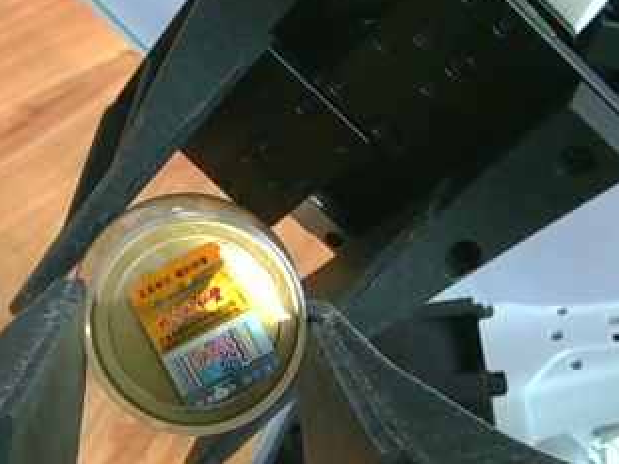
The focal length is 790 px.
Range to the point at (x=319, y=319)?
about 13.3 centimetres

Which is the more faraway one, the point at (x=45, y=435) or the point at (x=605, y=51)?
the point at (x=605, y=51)

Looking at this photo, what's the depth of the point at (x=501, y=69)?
about 18.3 centimetres

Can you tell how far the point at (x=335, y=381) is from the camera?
about 11.0 centimetres

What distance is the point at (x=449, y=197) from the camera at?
about 18.5 centimetres

